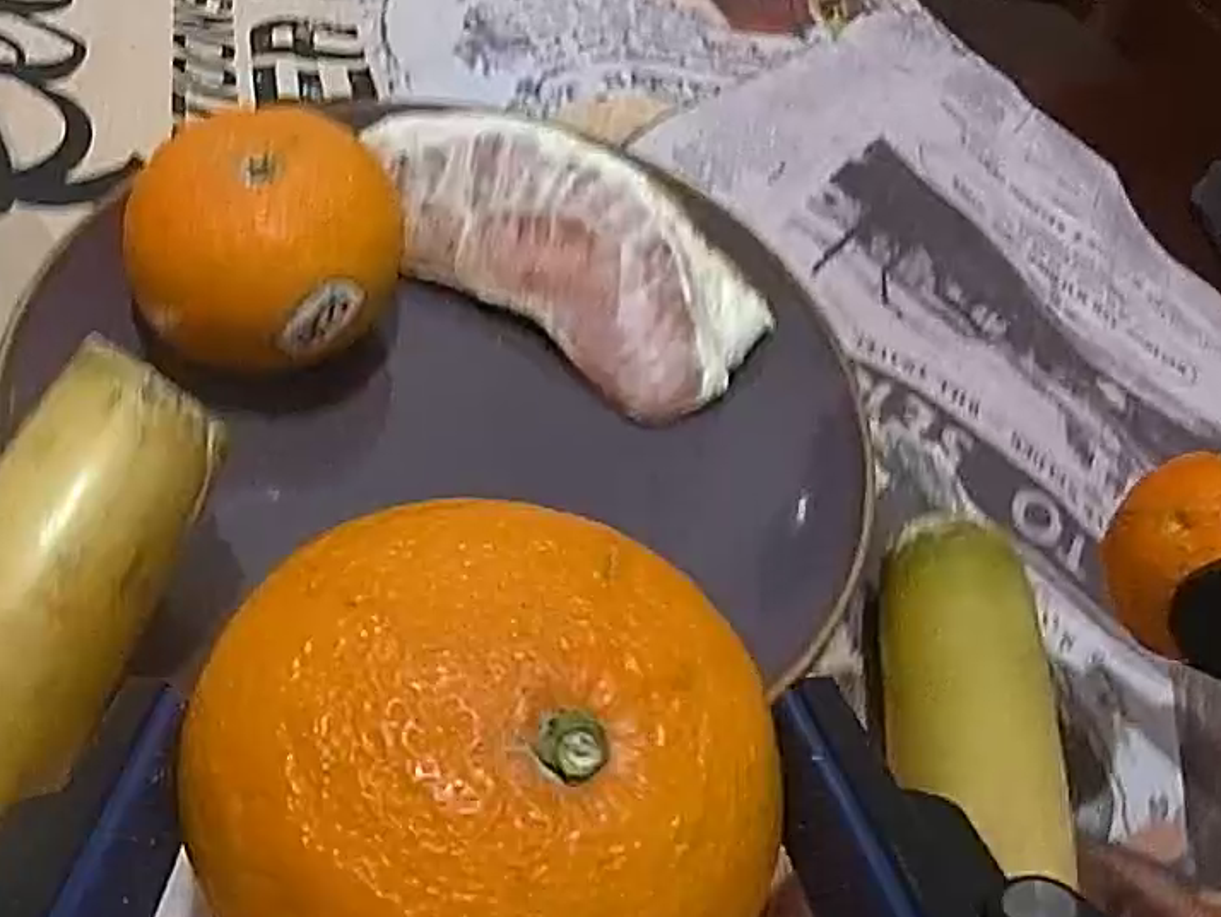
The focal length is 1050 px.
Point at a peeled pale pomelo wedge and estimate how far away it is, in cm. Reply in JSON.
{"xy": [589, 283], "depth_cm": 25.0}
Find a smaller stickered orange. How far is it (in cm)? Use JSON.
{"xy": [264, 235], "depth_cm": 20.8}
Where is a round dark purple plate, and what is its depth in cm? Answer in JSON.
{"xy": [657, 505], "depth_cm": 23.0}
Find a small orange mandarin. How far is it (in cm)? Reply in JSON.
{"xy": [1196, 548], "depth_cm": 14.3}
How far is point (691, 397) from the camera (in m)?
0.245
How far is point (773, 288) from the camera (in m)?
0.263
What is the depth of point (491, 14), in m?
0.390
